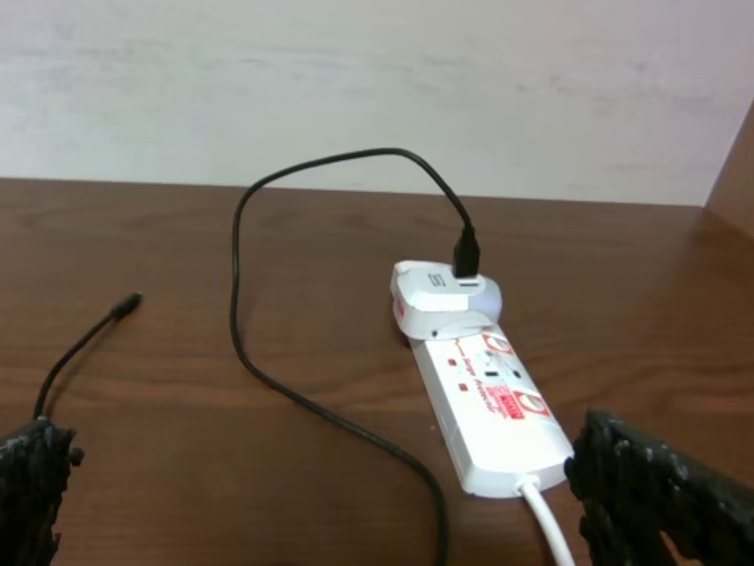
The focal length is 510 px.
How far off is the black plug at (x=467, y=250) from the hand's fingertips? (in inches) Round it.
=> 11 in
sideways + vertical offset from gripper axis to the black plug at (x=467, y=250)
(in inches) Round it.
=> 4 in to the right; 2 in down
